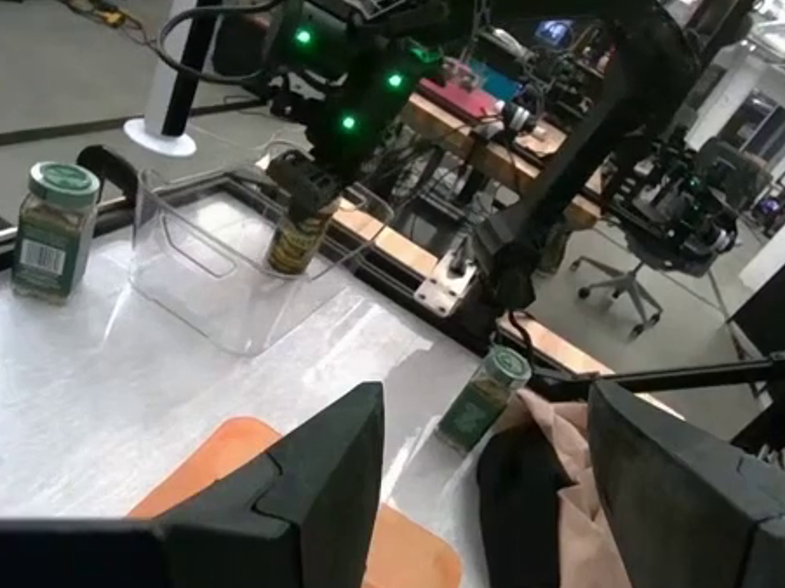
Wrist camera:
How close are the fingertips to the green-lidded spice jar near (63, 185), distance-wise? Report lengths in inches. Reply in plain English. It measures 16.9 in.
